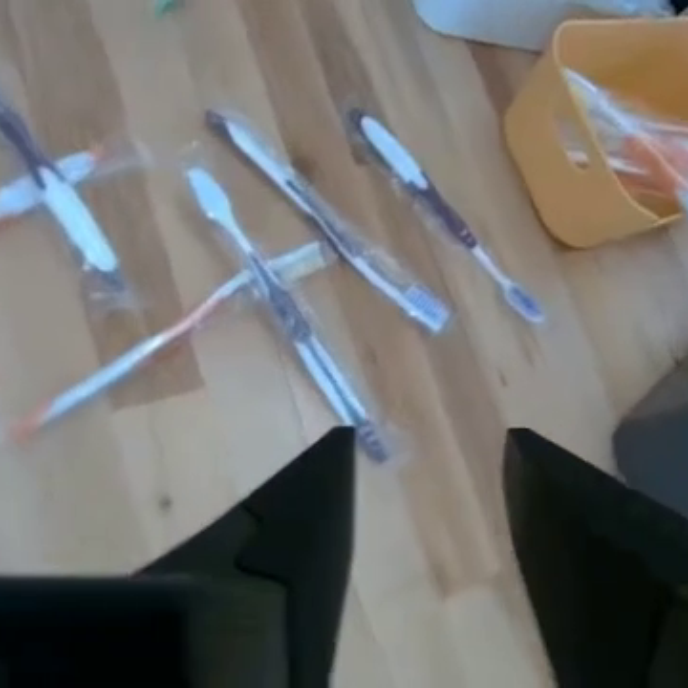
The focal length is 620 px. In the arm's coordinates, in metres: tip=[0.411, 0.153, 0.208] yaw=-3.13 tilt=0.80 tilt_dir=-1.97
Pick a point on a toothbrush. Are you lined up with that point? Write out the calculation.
Toothbrush: pixel (396, 159)
Where the gripper would land if it went straight down: (222, 529)
Error right in the image ≈ 0.089 m
Error up in the image ≈ 0.231 m
Image right, in the arm's axes = (cos(yaw), sin(yaw)) = (cos(-3.13), sin(-3.13)) = (-1.000, -0.012)
Image up, in the arm's axes = (-sin(yaw), cos(yaw)) = (0.012, -1.000)
Move = error right × image right + error up × image up = 0.089 × (-1.000, -0.012) + 0.231 × (0.012, -1.000) = (-0.086, -0.232) m
Target = tip + move = (0.411, 0.153) + (-0.086, -0.232) = (0.325, -0.079) m
Distance to move = √((-0.086)² + (-0.232)²) = 0.247 m
Lined up (within 0.02 m)? 0.247 ≥ 0.02, so no
